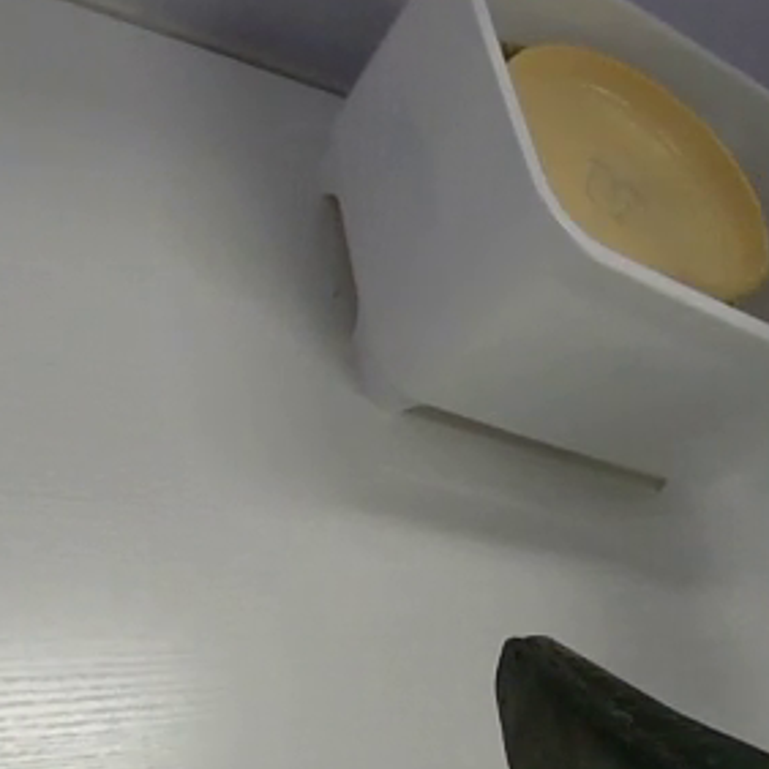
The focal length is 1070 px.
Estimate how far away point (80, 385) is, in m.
0.501
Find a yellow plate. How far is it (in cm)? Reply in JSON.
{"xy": [639, 173], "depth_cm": 65.6}
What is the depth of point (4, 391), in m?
0.475
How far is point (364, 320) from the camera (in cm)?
61.7
